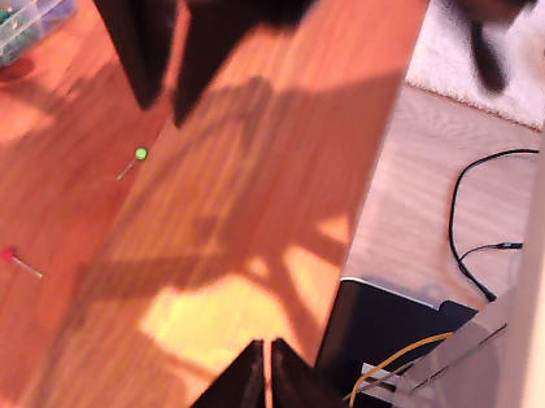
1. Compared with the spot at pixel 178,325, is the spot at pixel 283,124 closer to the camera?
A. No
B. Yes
A
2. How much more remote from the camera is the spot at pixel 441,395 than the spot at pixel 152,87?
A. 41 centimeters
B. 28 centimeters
A
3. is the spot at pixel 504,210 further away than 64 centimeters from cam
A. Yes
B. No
A
